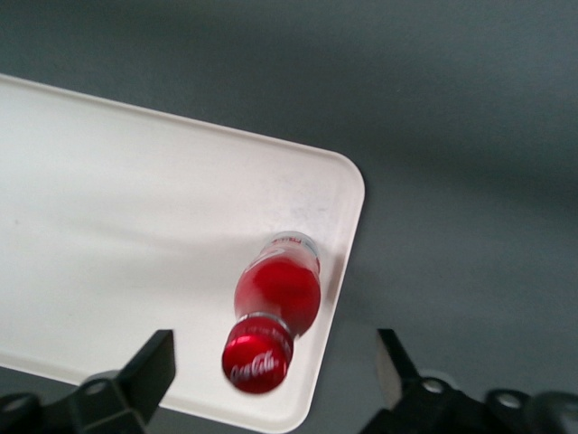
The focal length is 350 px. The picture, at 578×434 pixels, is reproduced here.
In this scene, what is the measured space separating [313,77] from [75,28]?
0.708 feet

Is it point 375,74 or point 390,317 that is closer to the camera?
point 375,74

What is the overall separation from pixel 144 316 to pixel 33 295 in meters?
0.110

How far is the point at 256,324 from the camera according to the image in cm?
14.8

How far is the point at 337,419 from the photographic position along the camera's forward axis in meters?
0.332

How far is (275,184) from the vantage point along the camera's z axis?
0.312 m

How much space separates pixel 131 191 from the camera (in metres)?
0.317

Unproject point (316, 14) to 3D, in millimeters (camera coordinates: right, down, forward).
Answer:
(20, -174, 297)

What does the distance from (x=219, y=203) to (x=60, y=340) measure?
20.7cm

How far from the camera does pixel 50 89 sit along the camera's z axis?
1.018 feet

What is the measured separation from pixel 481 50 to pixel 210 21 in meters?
0.234

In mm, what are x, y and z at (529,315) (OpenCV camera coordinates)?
(216, 89, 315)

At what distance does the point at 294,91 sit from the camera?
0.304m

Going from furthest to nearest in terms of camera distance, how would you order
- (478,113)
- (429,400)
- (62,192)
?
(62,192) → (478,113) → (429,400)

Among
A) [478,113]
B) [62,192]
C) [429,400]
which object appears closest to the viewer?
[429,400]

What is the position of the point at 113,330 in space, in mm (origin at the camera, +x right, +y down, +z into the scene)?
(-172, 108, 331)

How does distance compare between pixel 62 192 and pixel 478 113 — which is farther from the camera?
pixel 62 192

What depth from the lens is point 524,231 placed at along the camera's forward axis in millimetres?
308

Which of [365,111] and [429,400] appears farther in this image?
[365,111]

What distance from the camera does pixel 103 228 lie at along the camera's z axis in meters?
0.322

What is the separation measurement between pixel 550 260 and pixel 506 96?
152mm

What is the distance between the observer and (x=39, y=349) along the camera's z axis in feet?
1.102

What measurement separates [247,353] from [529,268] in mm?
288
